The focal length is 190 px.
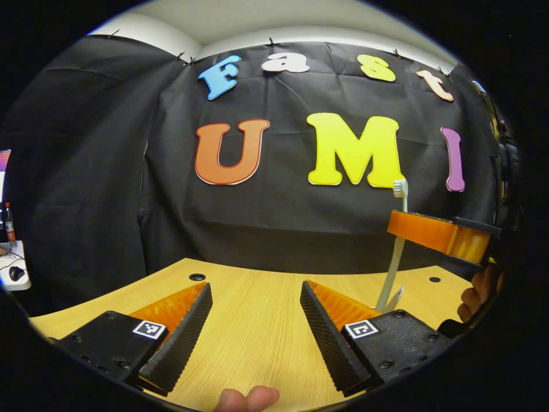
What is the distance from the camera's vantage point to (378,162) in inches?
20.74

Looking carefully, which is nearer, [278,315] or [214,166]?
[278,315]

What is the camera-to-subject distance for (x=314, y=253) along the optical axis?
55.1 centimetres

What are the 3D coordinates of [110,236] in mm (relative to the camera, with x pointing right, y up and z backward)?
(-571, -116, -441)

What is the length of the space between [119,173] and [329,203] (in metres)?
0.735

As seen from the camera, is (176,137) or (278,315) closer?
(278,315)

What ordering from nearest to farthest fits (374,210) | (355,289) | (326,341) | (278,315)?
1. (326,341)
2. (278,315)
3. (355,289)
4. (374,210)

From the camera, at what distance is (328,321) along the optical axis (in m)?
0.080

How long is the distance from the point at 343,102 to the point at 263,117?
0.312 metres

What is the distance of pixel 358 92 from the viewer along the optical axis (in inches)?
21.06

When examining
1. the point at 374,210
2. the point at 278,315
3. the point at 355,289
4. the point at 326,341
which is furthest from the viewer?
the point at 374,210

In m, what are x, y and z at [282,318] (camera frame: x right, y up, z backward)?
(0.022, -0.251, -0.299)

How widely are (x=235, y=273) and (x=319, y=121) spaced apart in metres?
0.627

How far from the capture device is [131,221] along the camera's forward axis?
529 mm

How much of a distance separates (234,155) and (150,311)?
0.610 m

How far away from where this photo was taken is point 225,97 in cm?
63.0

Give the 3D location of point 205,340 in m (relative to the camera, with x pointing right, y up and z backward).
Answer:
(-0.106, -0.250, -0.204)

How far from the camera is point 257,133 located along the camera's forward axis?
1.989ft

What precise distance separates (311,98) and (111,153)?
76.8cm

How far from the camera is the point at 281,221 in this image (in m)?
0.570

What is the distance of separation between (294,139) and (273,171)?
0.148 meters

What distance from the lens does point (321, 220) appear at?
553 millimetres

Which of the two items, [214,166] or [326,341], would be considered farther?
[214,166]
